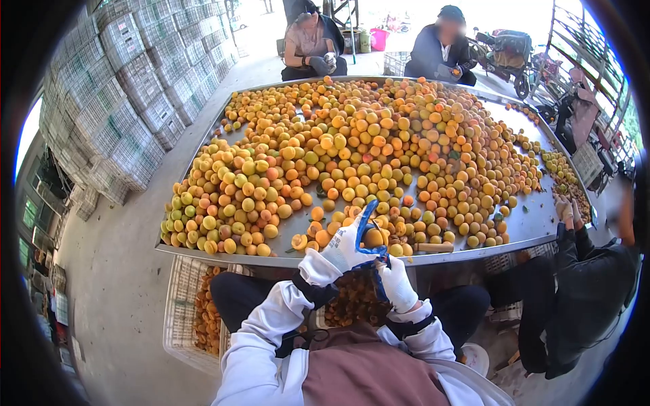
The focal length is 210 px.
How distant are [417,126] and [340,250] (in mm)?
593

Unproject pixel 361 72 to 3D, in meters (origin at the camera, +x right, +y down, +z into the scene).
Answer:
(0.312, -1.428, 1.944)

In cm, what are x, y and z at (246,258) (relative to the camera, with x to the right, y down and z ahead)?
(-24.3, 15.6, 53.0)

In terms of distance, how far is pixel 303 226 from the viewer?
24.82 inches

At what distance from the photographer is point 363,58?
6.711 ft

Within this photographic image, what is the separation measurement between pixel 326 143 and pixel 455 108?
19.92 inches

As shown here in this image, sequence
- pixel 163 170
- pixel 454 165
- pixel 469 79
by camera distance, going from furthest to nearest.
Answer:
pixel 163 170, pixel 469 79, pixel 454 165

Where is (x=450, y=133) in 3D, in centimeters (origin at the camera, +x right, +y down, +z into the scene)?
(42.8, -25.3, 64.2)

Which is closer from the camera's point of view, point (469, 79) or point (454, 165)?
point (454, 165)

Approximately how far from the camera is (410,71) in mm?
1143

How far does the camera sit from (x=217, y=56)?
1.942 metres

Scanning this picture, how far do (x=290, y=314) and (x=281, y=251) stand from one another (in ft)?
0.841

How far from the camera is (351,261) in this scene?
1.233 feet

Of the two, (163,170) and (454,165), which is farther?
(163,170)

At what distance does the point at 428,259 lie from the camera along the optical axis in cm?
49.0

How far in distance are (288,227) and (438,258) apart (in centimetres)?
44.9

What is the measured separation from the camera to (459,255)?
0.480 m

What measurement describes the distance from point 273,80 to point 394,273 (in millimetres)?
2377

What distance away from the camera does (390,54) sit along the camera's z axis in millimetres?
1629

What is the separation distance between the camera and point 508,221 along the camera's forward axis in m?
0.572

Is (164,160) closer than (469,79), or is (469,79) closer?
(469,79)

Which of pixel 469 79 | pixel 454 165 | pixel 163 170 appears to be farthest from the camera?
pixel 163 170

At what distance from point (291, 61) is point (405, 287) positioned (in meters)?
1.348
